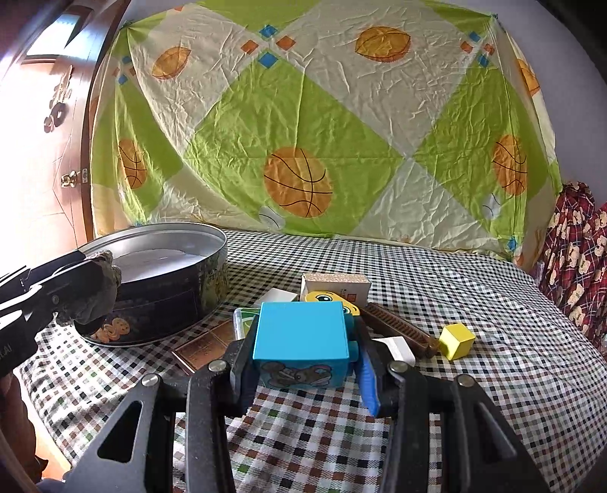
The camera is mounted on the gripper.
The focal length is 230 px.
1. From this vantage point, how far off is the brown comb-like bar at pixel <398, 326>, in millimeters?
224
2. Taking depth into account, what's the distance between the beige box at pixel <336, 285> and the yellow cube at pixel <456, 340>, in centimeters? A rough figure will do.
14
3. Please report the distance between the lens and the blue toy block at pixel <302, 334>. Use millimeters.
93
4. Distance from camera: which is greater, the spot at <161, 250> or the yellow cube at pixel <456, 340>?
spot at <161, 250>
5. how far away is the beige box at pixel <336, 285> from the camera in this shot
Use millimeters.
253
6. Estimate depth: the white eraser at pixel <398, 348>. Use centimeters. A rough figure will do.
18
